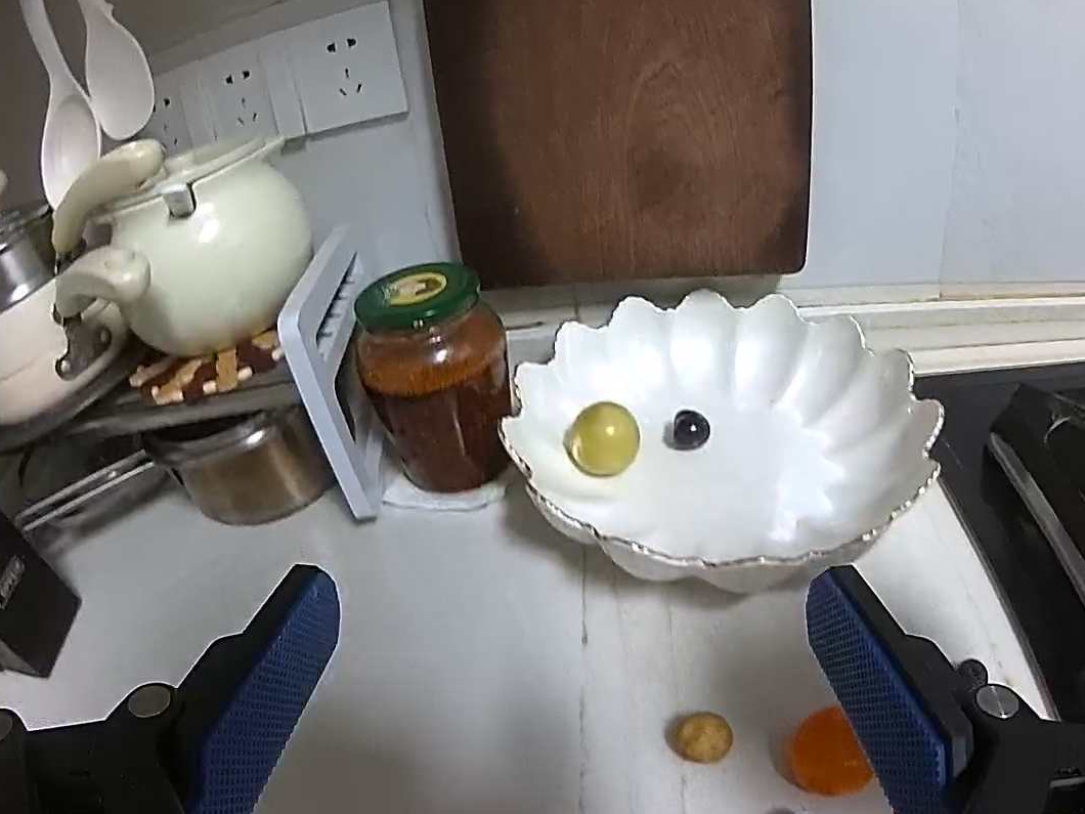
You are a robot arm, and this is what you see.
Input: How far away does the white bowl sit from the point where this was shot?
Options: 14.1 cm | 45.5 cm | 20.8 cm | 30.8 cm
Output: 45.5 cm
Input: How much is the width of the green grape?
Options: 7.9 cm | 3.3 cm | 5.1 cm
Output: 5.1 cm
Input: How far from the camera would you say the green grape is?
Options: 24.4 cm | 41.5 cm | 14.3 cm
Output: 41.5 cm
